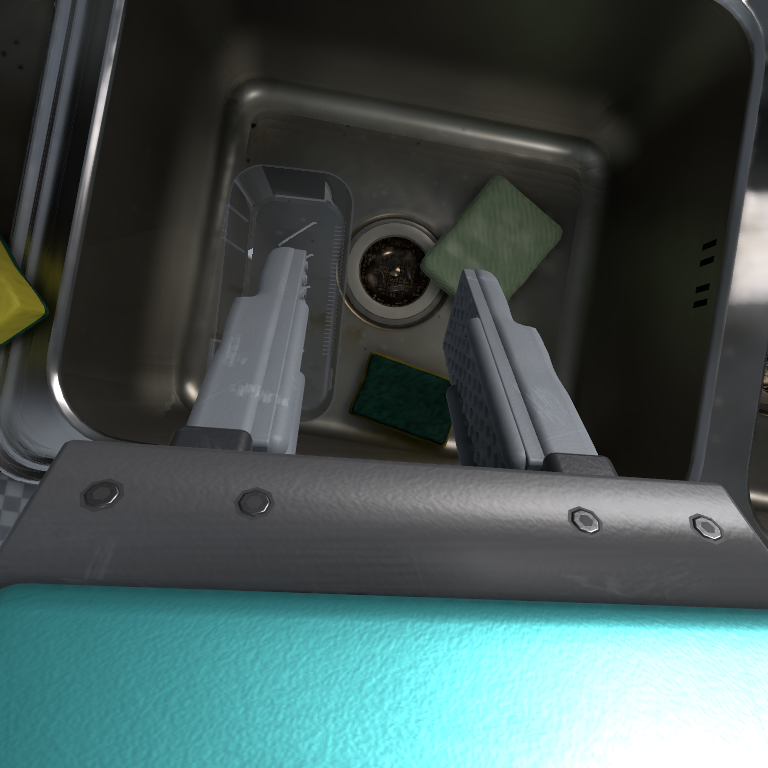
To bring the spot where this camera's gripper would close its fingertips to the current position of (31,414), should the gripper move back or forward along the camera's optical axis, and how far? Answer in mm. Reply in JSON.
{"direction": "forward", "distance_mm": 136}

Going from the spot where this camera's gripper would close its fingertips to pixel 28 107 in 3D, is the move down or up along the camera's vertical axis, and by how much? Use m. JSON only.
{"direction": "up", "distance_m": 0.137}

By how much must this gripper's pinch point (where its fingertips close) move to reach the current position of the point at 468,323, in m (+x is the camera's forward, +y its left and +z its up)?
(-0.027, -0.023, -0.010)

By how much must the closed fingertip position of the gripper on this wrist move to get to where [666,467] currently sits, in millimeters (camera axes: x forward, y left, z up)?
(177, -188, -81)

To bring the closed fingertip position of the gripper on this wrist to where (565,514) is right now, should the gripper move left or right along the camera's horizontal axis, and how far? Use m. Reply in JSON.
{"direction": "right", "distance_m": 0.026}

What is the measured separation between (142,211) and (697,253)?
0.39 meters

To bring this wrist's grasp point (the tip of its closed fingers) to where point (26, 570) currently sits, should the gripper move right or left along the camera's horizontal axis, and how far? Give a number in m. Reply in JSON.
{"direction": "left", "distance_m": 0.035}

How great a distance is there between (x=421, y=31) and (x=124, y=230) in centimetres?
26.9

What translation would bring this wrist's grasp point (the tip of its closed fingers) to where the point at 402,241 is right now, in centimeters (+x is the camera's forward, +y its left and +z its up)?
(34.4, -2.0, 11.7)

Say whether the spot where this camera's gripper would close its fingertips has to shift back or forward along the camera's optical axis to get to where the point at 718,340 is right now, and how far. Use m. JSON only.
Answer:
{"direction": "forward", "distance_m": 0.154}

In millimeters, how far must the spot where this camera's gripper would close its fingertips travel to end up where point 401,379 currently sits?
306

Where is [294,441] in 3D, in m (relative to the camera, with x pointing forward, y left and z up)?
(0.115, 0.021, -0.013)

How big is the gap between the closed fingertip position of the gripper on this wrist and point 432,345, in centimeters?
33.9

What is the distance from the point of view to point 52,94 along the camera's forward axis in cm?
28.9

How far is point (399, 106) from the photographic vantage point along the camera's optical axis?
478 mm

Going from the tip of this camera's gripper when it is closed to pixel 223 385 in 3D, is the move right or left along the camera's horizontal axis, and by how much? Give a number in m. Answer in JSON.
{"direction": "left", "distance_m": 0.028}

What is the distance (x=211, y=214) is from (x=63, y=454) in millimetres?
461

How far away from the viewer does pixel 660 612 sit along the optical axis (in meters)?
0.06

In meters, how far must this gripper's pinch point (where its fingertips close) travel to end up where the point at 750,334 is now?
0.27

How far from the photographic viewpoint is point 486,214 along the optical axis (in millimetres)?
463
